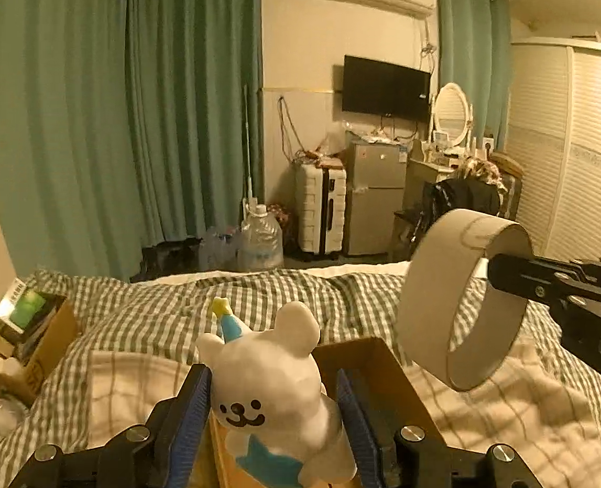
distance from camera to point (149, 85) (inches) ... 74.5
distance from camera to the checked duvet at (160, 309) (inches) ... 19.5
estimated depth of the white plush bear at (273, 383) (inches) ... 3.6
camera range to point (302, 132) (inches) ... 88.6
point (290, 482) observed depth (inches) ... 3.6
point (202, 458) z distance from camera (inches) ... 11.6
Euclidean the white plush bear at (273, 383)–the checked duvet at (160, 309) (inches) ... 18.4
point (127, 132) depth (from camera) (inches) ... 75.0
